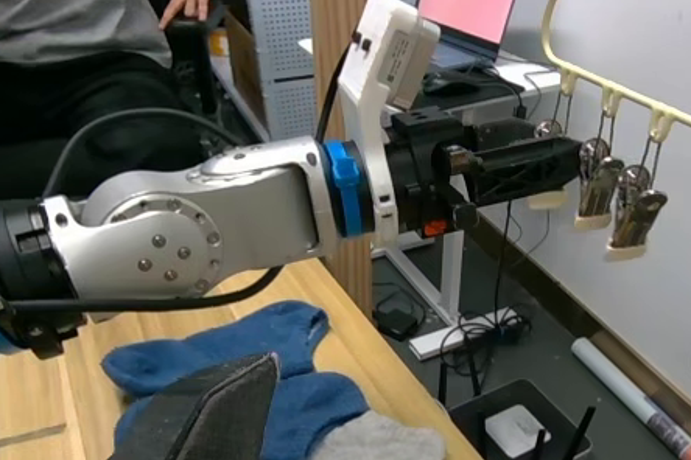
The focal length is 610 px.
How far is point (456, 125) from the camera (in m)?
0.314
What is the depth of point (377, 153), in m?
0.295
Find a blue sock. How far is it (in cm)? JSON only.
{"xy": [290, 328], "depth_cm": 53.9}
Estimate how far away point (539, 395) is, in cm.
126.8
